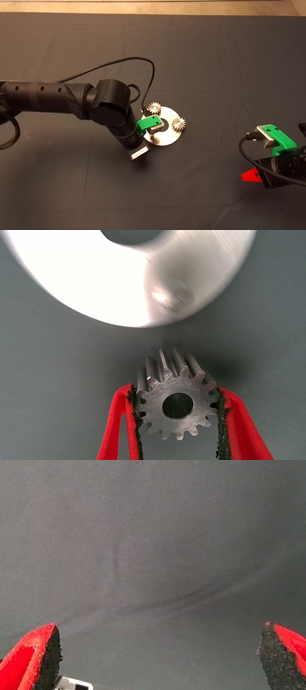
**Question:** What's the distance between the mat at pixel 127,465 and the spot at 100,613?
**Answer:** Roughly 3.6 in.

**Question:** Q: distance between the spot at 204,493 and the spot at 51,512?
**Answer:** Roughly 3.3 in.

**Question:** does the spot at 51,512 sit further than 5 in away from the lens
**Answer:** Yep.

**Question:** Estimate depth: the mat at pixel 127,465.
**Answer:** Roughly 7.0 in.

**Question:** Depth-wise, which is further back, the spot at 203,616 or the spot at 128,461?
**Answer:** The spot at 203,616.

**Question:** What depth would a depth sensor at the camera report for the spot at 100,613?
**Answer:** Roughly 8.6 in.

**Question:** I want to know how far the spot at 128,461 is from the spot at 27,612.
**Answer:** Roughly 4.5 in.

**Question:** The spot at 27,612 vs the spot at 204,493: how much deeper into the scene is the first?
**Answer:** Roughly 1.6 in.

